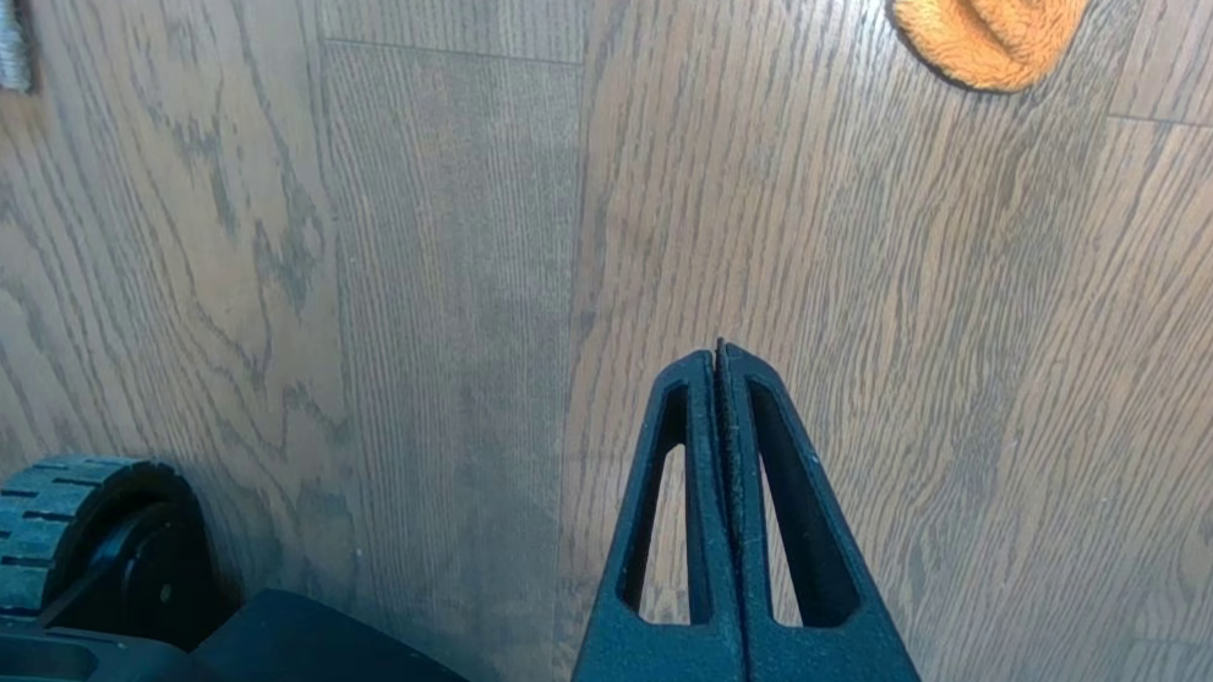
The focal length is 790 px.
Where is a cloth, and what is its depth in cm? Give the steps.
Pixel: (993, 17)
Edge pixels: (896, 27), (1077, 27)
Apparent span = 1077 − 896 = 181 px
Physical span ≈ 7.3 cm
Depth = focal length × physical span ÷ apparent span = 790 × 7.3 ÷ 181 = 31.9 cm
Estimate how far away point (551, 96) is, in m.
0.381
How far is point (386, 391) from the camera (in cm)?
45.8
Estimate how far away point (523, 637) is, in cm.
53.3
